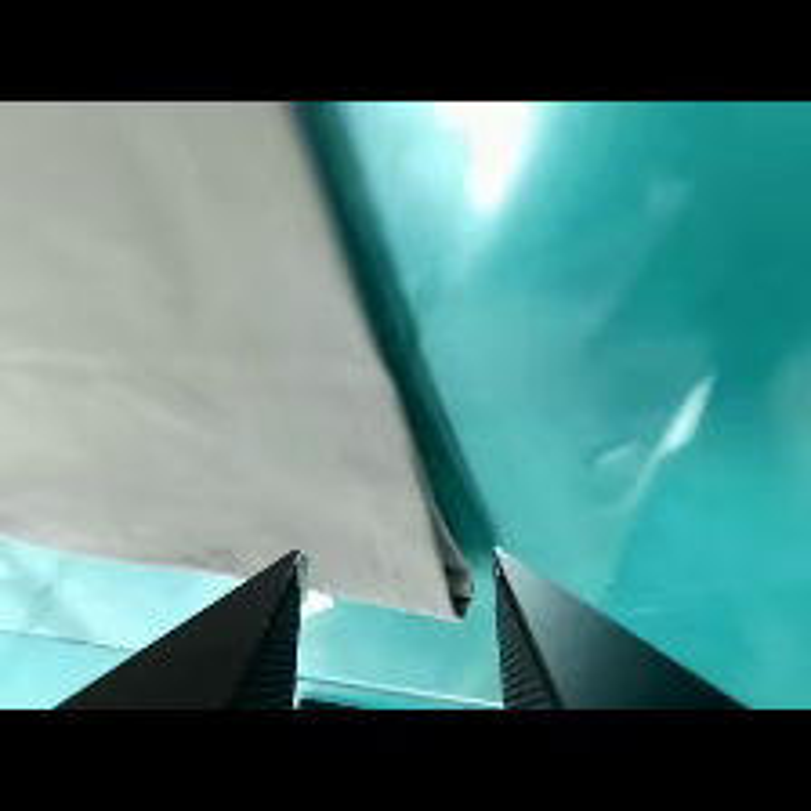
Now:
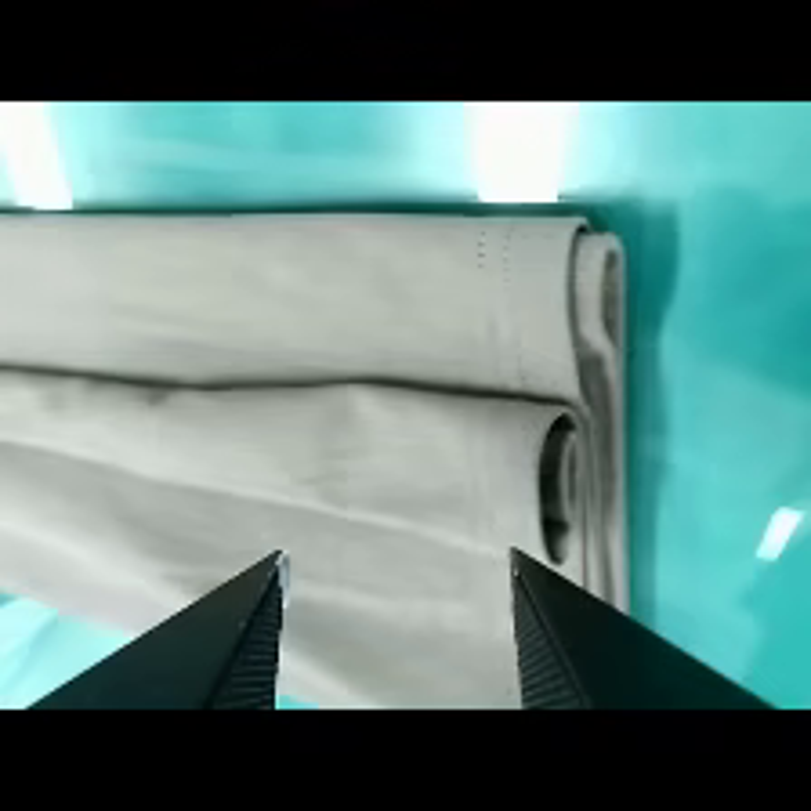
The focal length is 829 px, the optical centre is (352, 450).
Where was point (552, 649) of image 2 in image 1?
on the gripper
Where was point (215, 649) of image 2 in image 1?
on the gripper
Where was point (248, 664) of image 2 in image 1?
on the gripper
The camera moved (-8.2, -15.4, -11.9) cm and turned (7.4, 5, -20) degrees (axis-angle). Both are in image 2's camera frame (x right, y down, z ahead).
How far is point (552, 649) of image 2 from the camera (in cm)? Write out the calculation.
Same point in image 1: it moves with the camera, so can't triangulate
Depth by eye ≈ 13.9 cm
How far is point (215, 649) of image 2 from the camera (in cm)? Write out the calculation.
Same point in image 1: it moves with the camera, so can't triangulate
Depth by eye ≈ 12.1 cm
